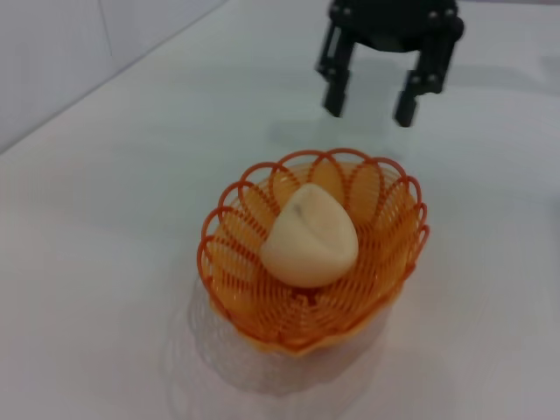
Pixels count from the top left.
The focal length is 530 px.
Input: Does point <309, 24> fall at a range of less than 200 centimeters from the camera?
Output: Yes.
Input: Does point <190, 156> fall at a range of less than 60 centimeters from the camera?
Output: Yes.
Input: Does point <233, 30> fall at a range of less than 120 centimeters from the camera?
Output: Yes.
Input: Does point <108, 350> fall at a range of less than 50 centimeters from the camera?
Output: Yes.
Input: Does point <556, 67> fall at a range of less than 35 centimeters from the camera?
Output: No.
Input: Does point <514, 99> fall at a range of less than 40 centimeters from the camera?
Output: No.
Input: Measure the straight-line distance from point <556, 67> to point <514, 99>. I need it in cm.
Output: 10.7 centimeters.
